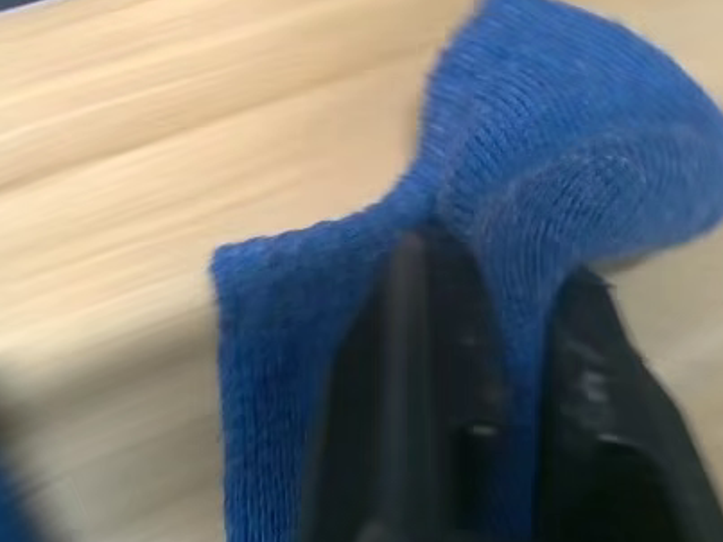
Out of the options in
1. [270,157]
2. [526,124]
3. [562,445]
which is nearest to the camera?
[562,445]

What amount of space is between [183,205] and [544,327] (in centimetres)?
8.5

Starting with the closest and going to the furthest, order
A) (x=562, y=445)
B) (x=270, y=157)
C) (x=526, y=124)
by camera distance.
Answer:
(x=562, y=445) < (x=526, y=124) < (x=270, y=157)

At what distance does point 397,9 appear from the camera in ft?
0.52

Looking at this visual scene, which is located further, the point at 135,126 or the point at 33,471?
the point at 135,126

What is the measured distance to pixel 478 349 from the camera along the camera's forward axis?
0.07m

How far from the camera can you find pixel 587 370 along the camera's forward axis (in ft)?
0.23

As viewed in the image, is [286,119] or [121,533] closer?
[121,533]

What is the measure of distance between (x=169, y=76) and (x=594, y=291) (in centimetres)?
10.9

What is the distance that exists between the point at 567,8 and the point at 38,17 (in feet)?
0.38

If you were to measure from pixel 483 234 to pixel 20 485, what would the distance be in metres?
0.07

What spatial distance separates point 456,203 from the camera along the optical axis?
93 mm

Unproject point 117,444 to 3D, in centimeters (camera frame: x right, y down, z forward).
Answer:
(-3.5, 2.5, 10.6)

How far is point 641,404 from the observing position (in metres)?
0.07

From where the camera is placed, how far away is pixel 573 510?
66mm

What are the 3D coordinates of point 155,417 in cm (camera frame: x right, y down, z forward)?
(-3.0, 2.1, 10.6)

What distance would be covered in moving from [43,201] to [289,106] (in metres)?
0.05

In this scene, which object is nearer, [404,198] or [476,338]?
[476,338]

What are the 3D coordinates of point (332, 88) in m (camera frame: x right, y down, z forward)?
(-0.006, -0.039, 0.149)

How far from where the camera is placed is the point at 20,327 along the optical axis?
0.13 m

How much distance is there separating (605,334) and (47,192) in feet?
0.36

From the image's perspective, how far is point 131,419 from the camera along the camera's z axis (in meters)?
0.11

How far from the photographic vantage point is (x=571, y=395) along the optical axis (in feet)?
0.22
